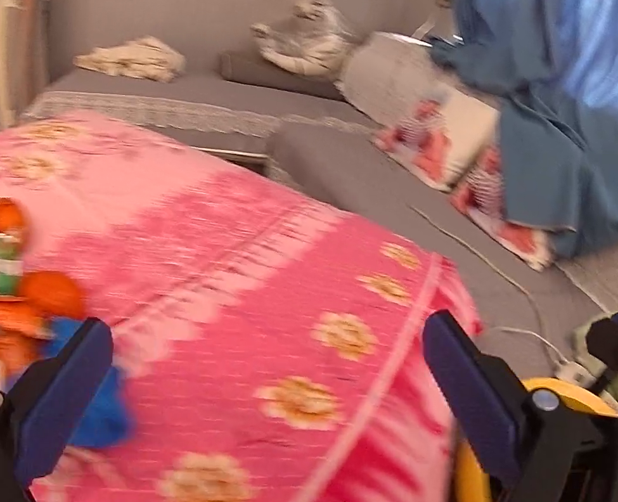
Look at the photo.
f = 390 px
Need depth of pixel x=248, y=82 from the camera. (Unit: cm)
194.8 centimeters
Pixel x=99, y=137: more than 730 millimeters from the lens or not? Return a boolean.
False
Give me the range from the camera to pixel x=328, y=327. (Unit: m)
0.318 meters
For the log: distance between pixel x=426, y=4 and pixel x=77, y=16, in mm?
2158 millimeters
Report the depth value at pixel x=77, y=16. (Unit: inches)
63.7 inches
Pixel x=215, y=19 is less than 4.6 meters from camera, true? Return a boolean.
True
